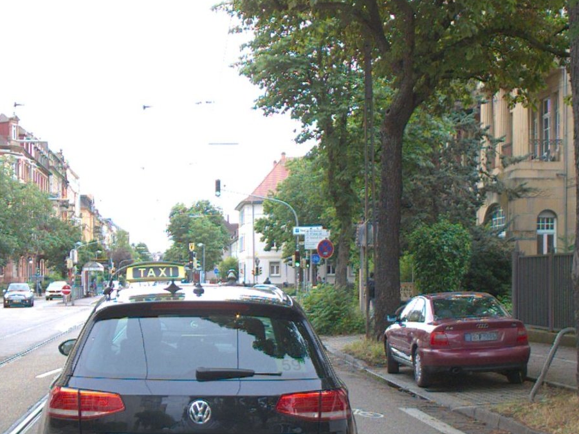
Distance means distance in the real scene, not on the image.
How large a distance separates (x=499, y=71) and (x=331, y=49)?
419 centimetres

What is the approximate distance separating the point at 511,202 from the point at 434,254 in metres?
7.07

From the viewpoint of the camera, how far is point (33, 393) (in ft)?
46.2

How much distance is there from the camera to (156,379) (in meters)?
4.95

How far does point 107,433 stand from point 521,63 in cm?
2134

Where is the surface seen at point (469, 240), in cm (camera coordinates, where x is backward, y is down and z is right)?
(-3446, 75, 584)

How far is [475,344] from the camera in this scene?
15918 millimetres

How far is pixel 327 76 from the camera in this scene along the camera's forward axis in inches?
1176

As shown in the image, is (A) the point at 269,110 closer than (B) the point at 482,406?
No

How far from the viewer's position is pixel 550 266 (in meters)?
25.0

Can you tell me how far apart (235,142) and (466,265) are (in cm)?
2423

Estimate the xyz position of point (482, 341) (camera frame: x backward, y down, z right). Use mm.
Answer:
(-15920, 1800, 2897)

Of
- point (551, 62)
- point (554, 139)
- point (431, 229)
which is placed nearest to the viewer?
point (551, 62)

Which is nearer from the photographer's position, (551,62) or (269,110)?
(551,62)

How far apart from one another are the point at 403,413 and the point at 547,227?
2846 centimetres

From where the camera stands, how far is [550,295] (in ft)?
81.9

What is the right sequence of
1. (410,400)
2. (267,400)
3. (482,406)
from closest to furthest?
(267,400)
(482,406)
(410,400)

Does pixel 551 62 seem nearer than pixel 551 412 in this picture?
No

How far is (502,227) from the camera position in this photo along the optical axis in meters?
41.5

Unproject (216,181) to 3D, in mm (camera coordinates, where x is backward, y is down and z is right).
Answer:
(-52888, -1718, -3727)

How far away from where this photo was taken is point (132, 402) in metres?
4.97

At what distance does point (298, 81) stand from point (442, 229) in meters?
6.85

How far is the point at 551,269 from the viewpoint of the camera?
24.9m
